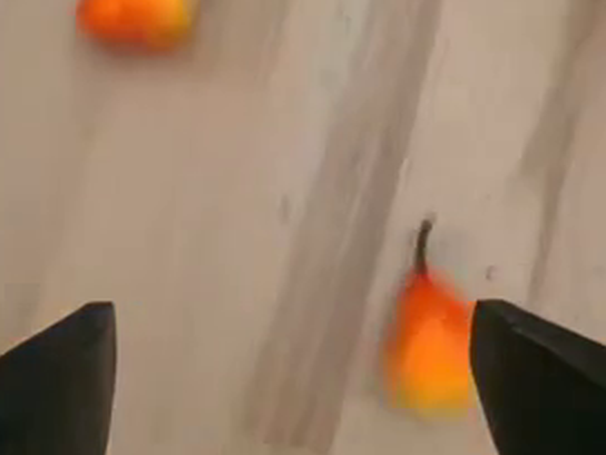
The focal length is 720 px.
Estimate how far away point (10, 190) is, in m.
0.223
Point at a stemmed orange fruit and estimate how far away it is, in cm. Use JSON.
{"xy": [428, 349], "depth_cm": 18.7}
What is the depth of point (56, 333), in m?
0.091
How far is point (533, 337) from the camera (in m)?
0.088
